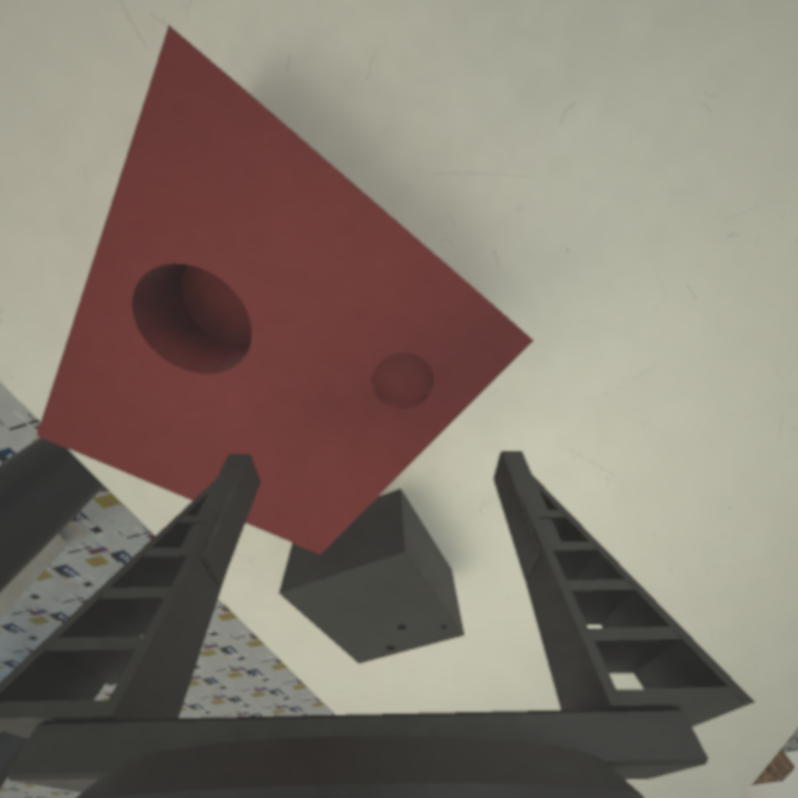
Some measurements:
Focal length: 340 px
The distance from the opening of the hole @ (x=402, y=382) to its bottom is 4 mm.
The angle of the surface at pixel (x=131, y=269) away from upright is 90°.
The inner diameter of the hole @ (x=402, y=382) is 23 mm.
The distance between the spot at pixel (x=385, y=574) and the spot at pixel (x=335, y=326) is 146 mm.
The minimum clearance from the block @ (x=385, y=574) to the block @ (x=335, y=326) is 25 mm.
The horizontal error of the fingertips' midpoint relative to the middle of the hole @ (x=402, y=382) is 16 mm.
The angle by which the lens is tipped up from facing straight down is 30°.
